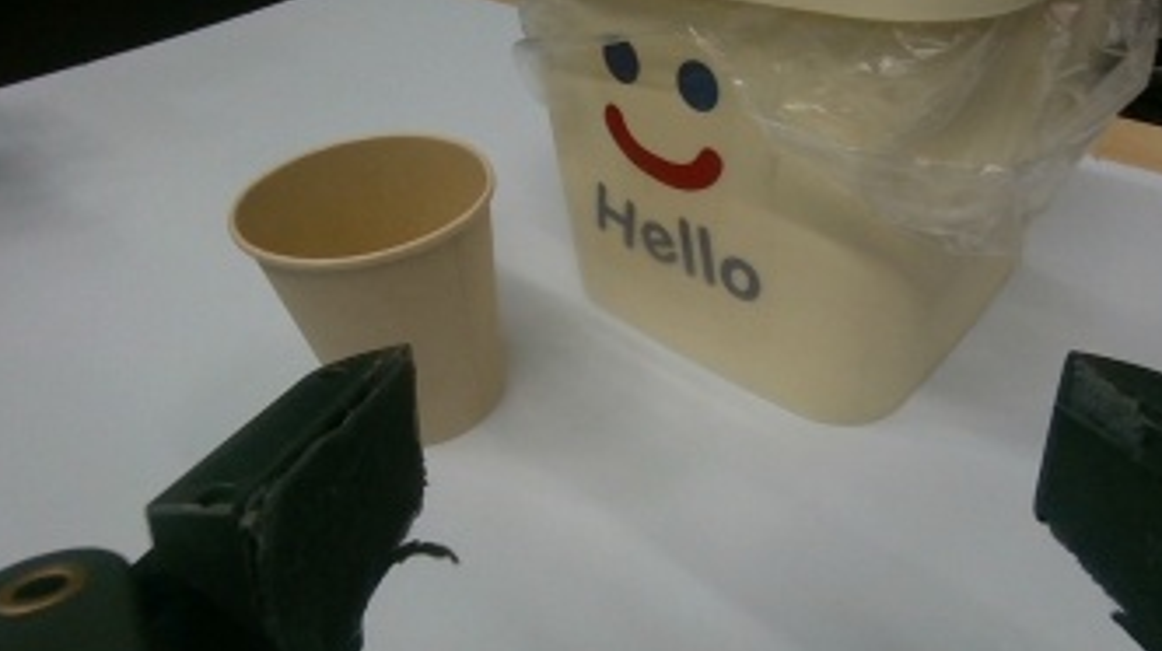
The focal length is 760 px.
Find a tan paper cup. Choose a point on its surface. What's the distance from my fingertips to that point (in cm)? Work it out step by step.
Where the fingertips would meet: at (713, 397), depth ≈ 11.2 cm
Tan paper cup: at (362, 222), depth ≈ 25.5 cm
Ahead = object depth - fingertip depth = 25.5 - 11.2 = 14.3 cm
Right of the fingertips ≈ -10.7 cm
Down from the fingertips ≈ -5.0 cm
Distance = √(ahead² + right² + down²) = √(14.3² + (-10.7)² + (-5.0)²) = 18.5 cm
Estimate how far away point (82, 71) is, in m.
0.522
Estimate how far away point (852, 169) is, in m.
0.180
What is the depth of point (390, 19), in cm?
57.1
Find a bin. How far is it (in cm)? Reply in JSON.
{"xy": [831, 99], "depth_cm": 17.4}
